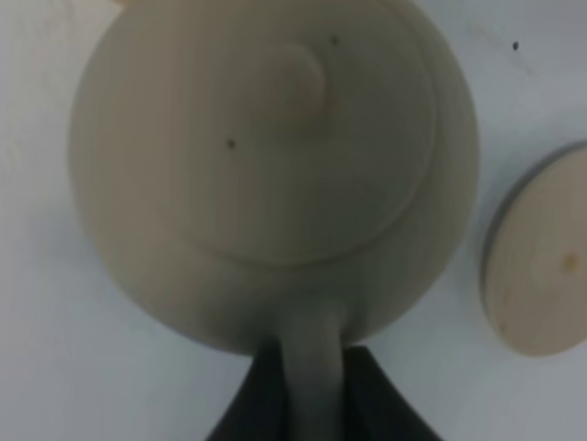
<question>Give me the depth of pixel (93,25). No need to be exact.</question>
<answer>around 8 inches</answer>
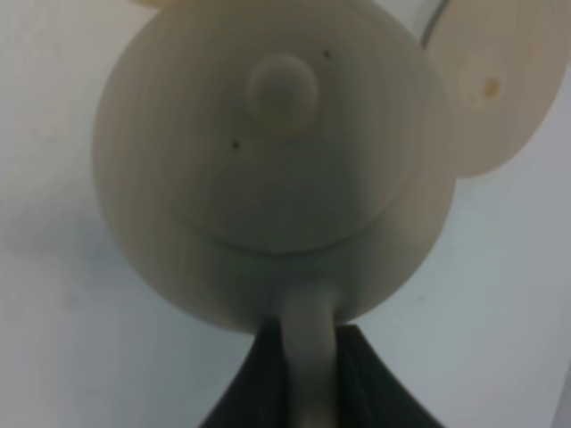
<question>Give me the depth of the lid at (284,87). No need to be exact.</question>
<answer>around 8 inches</answer>
